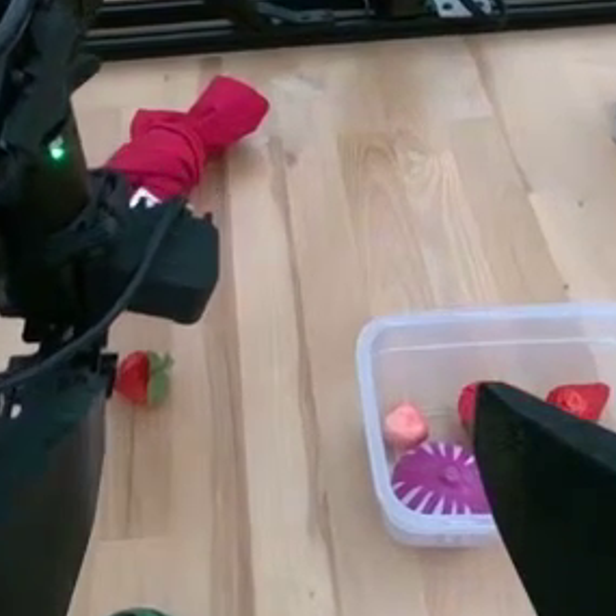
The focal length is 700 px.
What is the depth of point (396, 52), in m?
0.665
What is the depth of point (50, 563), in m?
0.083
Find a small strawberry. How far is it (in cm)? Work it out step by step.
Location: (141, 377)
Edge pixels: (138, 405), (146, 352)
Span in the image = √((146 − 138)² + (405 − 352)²) = 54 px
True span ≈ 3.5 cm
Depth = focal length × true span ÷ span in the image = 700 × 3.5 ÷ 54 = 45.4 cm
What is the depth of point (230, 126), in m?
0.565
